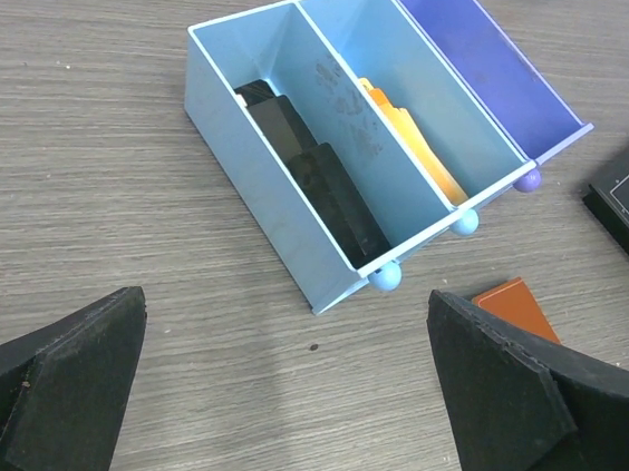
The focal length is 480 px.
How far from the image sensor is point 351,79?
283 millimetres

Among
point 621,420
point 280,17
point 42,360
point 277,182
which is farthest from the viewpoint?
point 280,17

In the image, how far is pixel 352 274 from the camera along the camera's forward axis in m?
0.233

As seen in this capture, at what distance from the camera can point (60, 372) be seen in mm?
93

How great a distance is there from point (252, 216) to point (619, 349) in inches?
11.39

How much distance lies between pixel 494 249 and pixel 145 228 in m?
0.249

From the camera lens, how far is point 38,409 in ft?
0.280

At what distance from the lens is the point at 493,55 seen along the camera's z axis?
37.0 centimetres

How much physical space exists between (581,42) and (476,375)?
54.3cm

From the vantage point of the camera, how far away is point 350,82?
28.5 centimetres

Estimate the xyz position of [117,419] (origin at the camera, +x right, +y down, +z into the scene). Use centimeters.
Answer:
(-5.2, 4.9, 12.4)

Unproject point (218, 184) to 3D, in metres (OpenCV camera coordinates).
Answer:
(-0.063, -0.033, 0.310)

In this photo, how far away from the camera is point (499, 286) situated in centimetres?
32.8

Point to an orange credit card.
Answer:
(418, 141)

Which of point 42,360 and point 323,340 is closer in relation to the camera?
point 42,360

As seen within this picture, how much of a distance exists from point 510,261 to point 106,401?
0.319 metres

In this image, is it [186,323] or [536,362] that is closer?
[536,362]

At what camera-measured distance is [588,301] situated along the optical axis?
374mm
